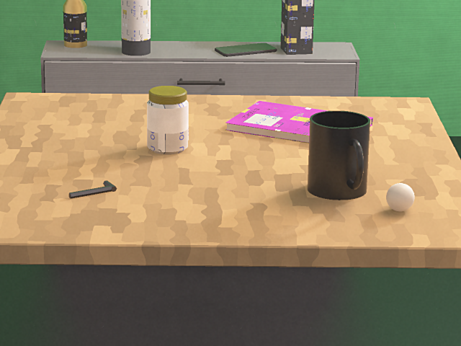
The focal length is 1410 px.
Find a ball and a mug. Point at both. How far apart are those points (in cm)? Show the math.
Ball: at (400, 197), depth ≈ 196.1 cm
Mug: at (338, 155), depth ≈ 200.0 cm
Difference across the image ≈ 10.1 cm
Depth difference = 200.0 − 196.1 = 3.9 cm
Distance = √(difference across the image² + depth difference²) = √(10.1² + 3.9²) = 10.8 cm
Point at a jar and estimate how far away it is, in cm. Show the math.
Position in the image: (167, 120)
Edge pixels: (167, 86), (167, 153)
Span in the image = 153 − 86 = 67 px
Real span ≈ 10.6 cm
Distance from the camera = focal length × real span / span in the image = 1410 × 10.6 / 67 = 223.1 cm
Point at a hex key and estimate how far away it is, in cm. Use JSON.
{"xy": [94, 190], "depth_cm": 202.5}
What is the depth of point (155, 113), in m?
2.178
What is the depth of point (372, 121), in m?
2.361
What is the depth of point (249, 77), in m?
3.657
